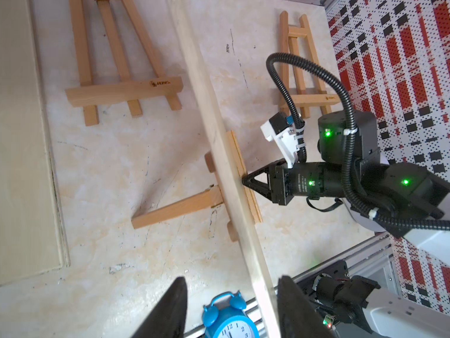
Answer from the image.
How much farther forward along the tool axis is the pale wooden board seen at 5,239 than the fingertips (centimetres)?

Close to 16.7 centimetres.

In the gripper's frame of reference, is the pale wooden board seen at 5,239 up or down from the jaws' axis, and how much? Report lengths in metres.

Move the gripper 0.130 metres down.

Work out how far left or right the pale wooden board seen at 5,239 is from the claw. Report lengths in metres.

0.345 metres left, roughly.

